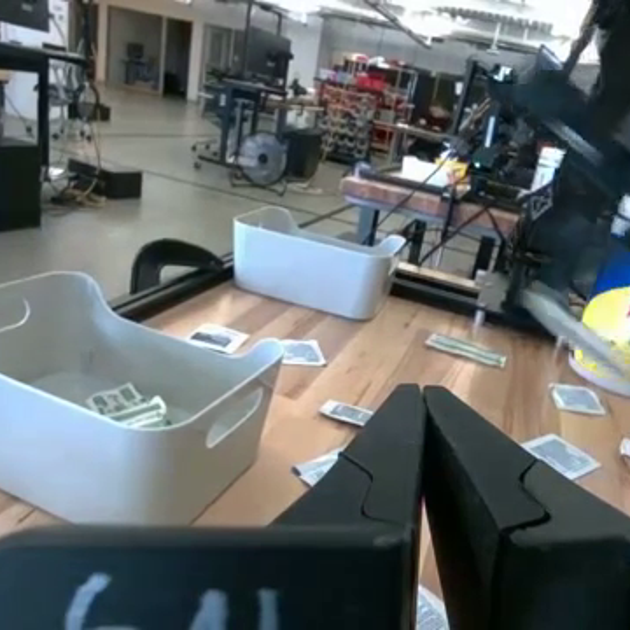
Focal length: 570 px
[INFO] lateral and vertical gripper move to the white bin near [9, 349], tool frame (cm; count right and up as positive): [-26.4, -9.4]
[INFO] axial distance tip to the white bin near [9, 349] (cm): 26.1
